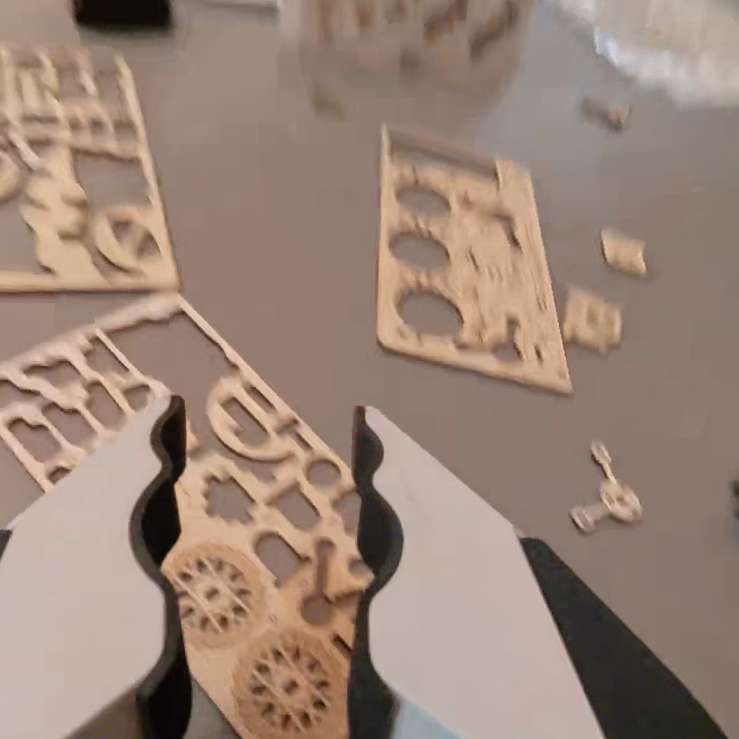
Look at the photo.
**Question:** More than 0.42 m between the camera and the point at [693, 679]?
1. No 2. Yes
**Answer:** 1

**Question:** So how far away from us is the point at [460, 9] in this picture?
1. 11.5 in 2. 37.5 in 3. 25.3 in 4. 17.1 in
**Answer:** 4

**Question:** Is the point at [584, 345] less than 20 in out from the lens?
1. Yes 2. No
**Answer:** 1

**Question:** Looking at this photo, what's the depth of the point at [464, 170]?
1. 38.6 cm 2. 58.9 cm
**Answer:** 1

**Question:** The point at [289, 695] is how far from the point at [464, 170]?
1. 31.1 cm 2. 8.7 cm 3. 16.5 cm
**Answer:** 1

